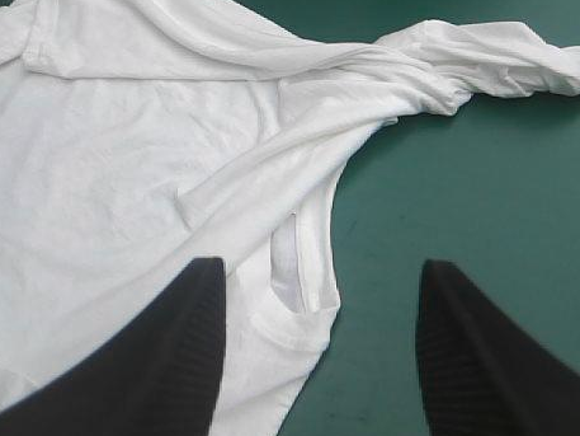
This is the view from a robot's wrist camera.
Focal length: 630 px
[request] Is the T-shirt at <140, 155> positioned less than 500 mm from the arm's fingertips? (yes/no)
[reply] yes
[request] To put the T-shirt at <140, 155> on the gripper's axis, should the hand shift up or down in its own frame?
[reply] down
